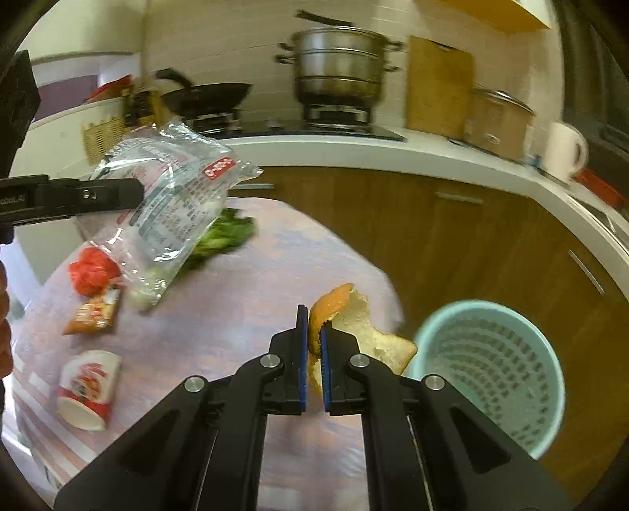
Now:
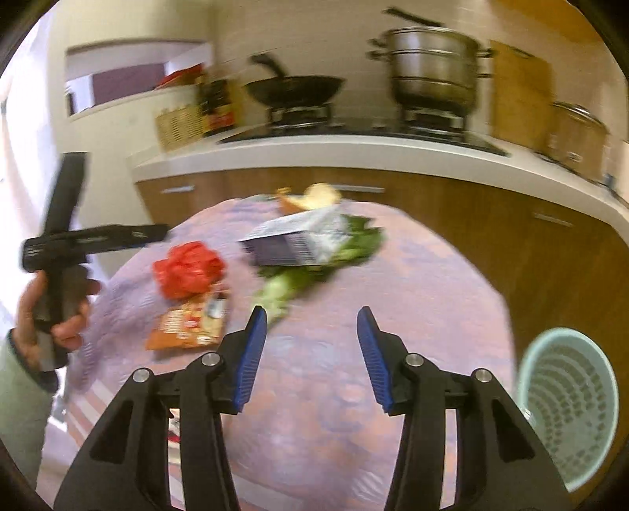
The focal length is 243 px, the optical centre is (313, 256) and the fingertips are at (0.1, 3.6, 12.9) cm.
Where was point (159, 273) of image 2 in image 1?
[73, 273]
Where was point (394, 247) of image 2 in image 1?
[268, 235]
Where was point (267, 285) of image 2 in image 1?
[144, 275]
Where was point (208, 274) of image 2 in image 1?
[107, 270]
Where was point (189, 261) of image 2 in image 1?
[93, 260]
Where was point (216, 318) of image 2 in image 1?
[109, 304]
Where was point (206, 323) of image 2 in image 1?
[104, 310]
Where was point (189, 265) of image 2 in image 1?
[93, 263]
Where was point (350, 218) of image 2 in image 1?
[221, 211]
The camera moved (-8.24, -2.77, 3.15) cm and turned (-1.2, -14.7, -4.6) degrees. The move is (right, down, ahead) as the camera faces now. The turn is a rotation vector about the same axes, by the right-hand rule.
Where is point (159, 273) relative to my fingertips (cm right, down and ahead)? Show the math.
Same point in image 1: (73, 273)
Lens distortion: too large to triangulate
Depth ≈ 25.6 cm
Right of the camera ≈ -19.0 cm
Down from the camera ≈ 2.1 cm
From the fingertips = (right, down, depth) - fingertips = (-19.0, 2.1, 25.6) - (0.1, 3.6, 12.9) = (-19.1, -1.5, 12.7) cm
Is that point where the fingertips would close? no
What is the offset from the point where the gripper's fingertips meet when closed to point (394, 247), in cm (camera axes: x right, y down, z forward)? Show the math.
Same point in image 1: (268, 235)
Lens distortion: too large to triangulate
Depth ≈ 31.8 cm
Right of the camera ≈ 11.1 cm
Down from the camera ≈ -1.2 cm
From the fingertips = (right, down, depth) - fingertips = (11.1, -1.2, 31.8) - (0.1, 3.6, 12.9) = (11.0, -4.8, 18.9) cm
Is that point where the fingertips would close? no
